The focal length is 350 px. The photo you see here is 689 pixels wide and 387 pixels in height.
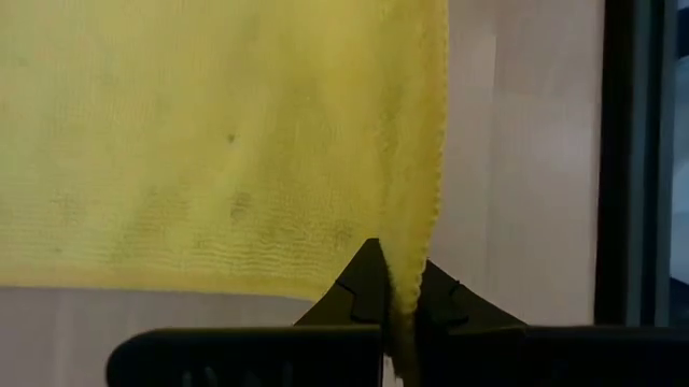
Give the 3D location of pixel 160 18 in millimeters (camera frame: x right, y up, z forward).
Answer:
(-61, 58, 113)

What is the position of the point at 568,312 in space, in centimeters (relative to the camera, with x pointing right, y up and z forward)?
(8.5, -4.4, 13.2)

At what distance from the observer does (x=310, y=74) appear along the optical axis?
117 millimetres

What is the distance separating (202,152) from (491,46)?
11.1 cm

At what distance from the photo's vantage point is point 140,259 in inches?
4.36

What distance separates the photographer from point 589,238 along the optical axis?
13.4cm

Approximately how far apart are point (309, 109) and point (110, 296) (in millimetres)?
88

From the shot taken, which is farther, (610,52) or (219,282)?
(610,52)

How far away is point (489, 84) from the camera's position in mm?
130

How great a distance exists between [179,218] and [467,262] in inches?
3.98

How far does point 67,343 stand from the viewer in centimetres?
10.8

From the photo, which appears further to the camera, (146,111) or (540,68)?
(540,68)

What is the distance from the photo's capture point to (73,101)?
0.109 meters

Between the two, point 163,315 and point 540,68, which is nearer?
point 163,315

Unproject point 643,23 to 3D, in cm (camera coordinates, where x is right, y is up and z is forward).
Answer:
(11.5, 6.8, 13.5)

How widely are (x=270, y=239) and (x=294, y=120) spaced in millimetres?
40

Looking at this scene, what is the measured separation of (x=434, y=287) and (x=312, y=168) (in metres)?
0.061

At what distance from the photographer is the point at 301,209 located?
0.115 m

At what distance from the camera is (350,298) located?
0.217ft

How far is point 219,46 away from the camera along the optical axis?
4.53 inches

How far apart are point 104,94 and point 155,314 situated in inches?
2.87
